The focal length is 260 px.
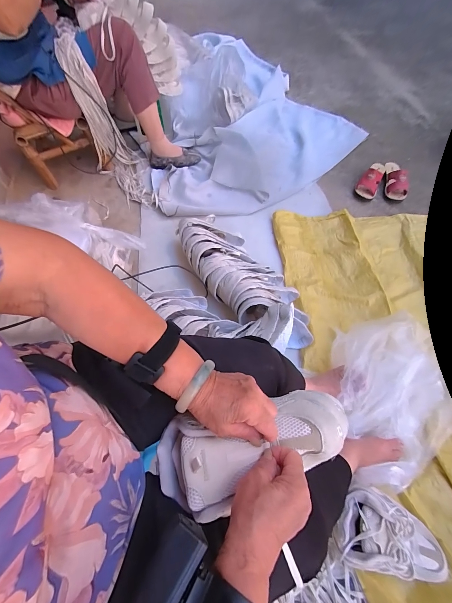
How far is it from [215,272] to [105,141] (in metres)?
0.803

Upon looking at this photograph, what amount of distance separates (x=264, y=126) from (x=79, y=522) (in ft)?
4.969

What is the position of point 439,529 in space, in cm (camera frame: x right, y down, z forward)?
(47.6, 50.7, 57.1)

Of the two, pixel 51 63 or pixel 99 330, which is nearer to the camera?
pixel 99 330

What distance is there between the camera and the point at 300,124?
1219 millimetres

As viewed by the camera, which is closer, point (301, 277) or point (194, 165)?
point (301, 277)

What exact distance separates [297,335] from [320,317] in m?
0.103

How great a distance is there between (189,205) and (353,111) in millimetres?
1212

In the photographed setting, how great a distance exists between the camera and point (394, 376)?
26.72 inches

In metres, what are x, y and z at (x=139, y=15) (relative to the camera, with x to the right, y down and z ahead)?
(-0.292, -0.963, 0.864)

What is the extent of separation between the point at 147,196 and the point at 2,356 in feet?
3.344

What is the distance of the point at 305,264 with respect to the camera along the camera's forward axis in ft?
2.941

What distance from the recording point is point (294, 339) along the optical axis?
0.772m

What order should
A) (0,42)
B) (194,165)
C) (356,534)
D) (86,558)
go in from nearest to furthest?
(86,558) → (356,534) → (0,42) → (194,165)

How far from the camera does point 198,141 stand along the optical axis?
119.5cm

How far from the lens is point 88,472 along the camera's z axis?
24.3cm

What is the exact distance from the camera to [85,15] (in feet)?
2.889

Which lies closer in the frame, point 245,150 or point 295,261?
point 295,261

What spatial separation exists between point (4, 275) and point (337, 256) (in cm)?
92.3

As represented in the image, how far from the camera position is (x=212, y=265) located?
2.509 feet

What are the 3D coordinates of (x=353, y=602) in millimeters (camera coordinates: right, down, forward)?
(259, 612, 520)

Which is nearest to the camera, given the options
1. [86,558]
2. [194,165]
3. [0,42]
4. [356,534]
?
[86,558]

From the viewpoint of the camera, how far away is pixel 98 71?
90.2 cm
